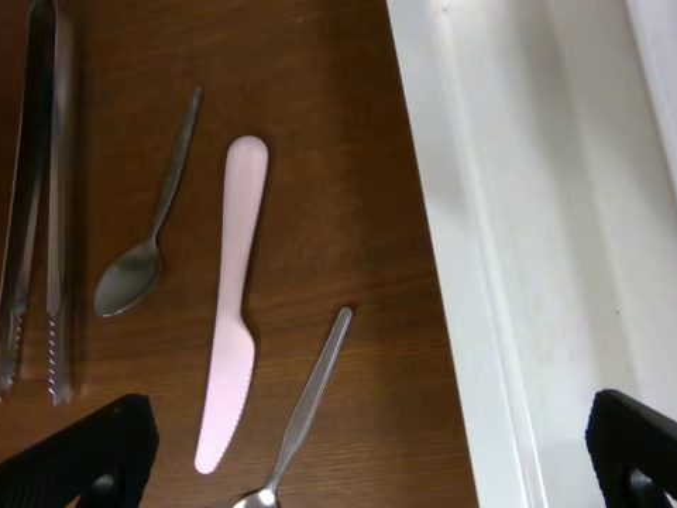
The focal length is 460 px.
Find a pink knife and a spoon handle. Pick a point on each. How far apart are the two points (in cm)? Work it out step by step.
Pink knife: pixel (247, 155), depth ~ 24.6 cm
Spoon handle: pixel (184, 138), depth ~ 25.8 cm
Difference across the image ~ 4.1 cm
Depth difference = 25.8 - 24.6 = 1.2 cm
Total distance = sqrt(difference across the image**2 + depth difference**2) = sqrt(4.1**2 + 1.2**2) = 4.3 cm
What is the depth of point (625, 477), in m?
0.084
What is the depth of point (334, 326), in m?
0.232
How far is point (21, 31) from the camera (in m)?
0.287
